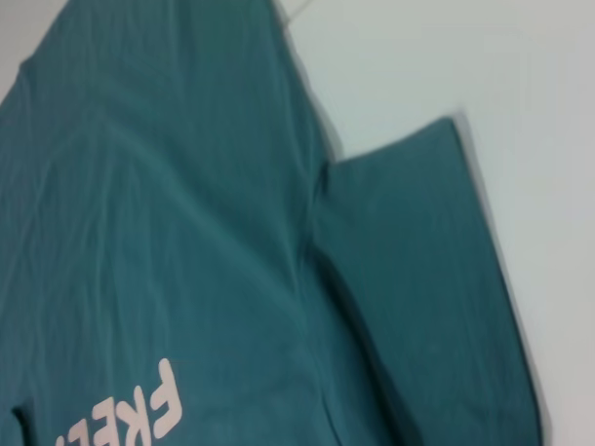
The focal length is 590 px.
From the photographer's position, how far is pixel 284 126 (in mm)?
369

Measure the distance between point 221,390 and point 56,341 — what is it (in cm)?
23.0

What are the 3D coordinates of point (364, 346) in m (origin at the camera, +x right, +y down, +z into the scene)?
(0.033, 0.062, 0.294)

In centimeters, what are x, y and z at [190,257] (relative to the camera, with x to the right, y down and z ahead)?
(-7.4, 2.4, 41.2)

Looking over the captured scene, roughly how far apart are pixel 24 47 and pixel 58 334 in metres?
0.39

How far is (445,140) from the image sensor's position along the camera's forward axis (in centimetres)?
28.5

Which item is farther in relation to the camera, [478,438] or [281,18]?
[281,18]

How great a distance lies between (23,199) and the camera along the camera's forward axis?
0.64m

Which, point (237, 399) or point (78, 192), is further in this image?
point (78, 192)

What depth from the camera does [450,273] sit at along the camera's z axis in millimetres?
272

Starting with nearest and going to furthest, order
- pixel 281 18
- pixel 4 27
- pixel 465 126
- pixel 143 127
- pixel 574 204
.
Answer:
pixel 574 204 → pixel 465 126 → pixel 281 18 → pixel 143 127 → pixel 4 27

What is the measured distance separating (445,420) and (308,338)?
8.5cm

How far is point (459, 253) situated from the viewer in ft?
0.89

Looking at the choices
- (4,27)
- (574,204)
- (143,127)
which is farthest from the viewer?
(4,27)

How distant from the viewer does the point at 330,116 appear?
0.35m

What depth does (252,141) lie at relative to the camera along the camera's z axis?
38.8cm

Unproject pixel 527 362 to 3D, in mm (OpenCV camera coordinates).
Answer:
(94, 57, 242)

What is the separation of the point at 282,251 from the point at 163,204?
14.1 centimetres

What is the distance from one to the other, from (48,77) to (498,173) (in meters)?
0.55

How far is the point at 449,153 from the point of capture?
283mm

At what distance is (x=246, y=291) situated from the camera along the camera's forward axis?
0.36 metres

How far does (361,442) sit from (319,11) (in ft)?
0.83

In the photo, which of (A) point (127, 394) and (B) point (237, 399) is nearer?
(B) point (237, 399)
